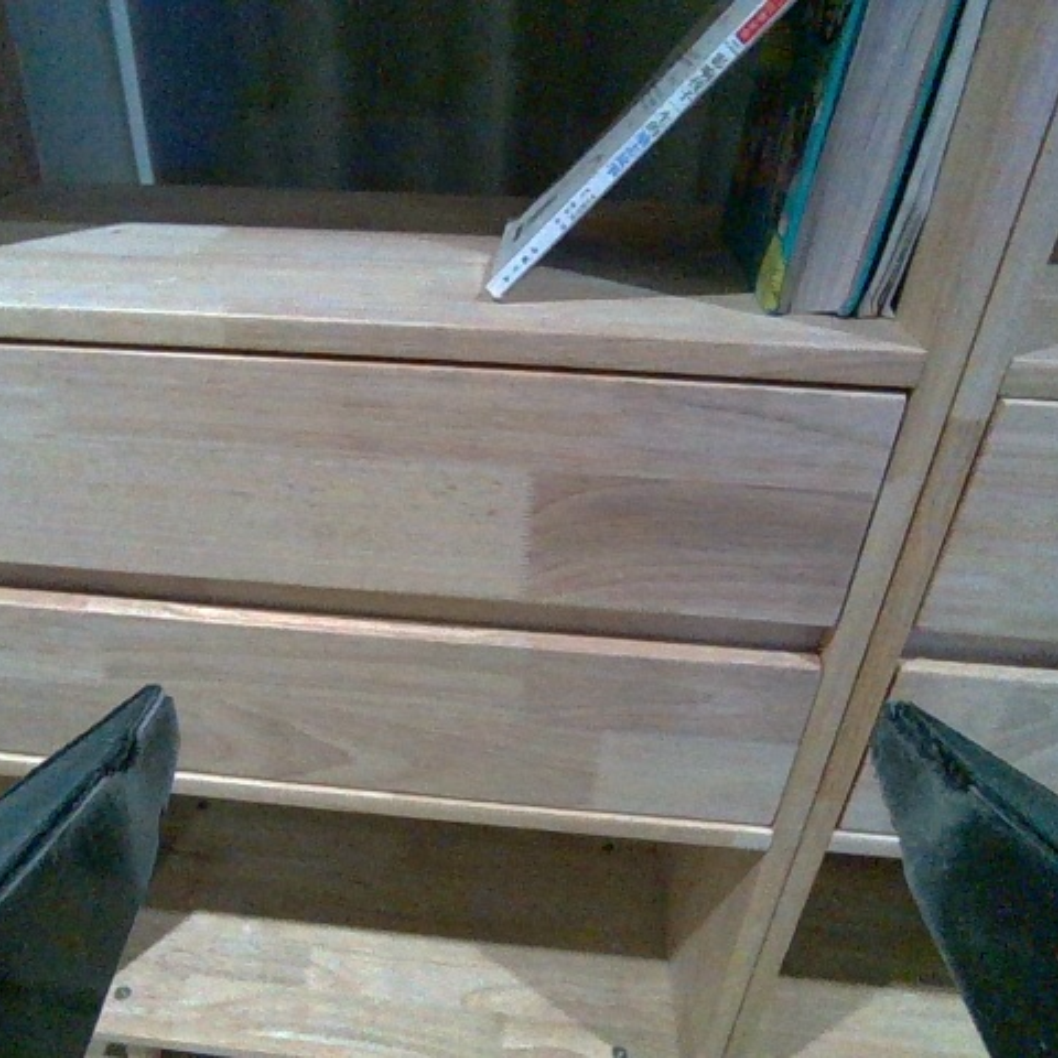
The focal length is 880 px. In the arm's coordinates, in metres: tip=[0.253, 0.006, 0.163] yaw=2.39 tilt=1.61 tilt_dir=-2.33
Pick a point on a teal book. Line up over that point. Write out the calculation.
Teal book: pixel (854, 144)
Where the gripper would land: (494, 1045)
Error right in the picture ≈ 0.168 m
Error up in the picture ≈ 0.327 m
Picture right, in the arm's axes = (cos(yaw), sin(yaw)) = (cos(2.39), sin(2.39)) = (-0.731, 0.683)
Picture up, in the arm's axes = (-sin(yaw), cos(yaw)) = (-0.683, -0.731)
Move = error right * picture right + error up * picture up = 0.168 * (-0.731, 0.683) + 0.327 * (-0.683, -0.731) = (-0.346, -0.124) m
New position = tip + move = (0.253, 0.006) + (-0.346, -0.124) = (-0.093, -0.118) m
Length of the move = sqrt((-0.346)^2 + (-0.124)^2) = 0.368 m
Lined up before moving (within 0.02 m)? 0.368 >= 0.02, so no
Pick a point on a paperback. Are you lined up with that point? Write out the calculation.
Paperback: pixel (644, 137)
Where the gripper would land: (494, 1045)
Error right in the picture ≈ 0.079 m
Error up in the picture ≈ 0.330 m
Picture right, in the arm's axes = (cos(yaw), sin(yaw)) = (cos(2.39), sin(2.39)) = (-0.731, 0.683)
Picture up, in the arm's axes = (-sin(yaw), cos(yaw)) = (-0.683, -0.731)
Move = error right * picture right + error up * picture up = 0.079 * (-0.731, 0.683) + 0.330 * (-0.683, -0.731) = (-0.283, -0.187) m
New position = tip + move = (0.253, 0.006) + (-0.283, -0.187) = (-0.030, -0.181) m
Length of the move = sqrt((-0.283)^2 + (-0.187)^2) = 0.339 m
Lined up (within 0.02 m)? 0.339 >= 0.02, so no
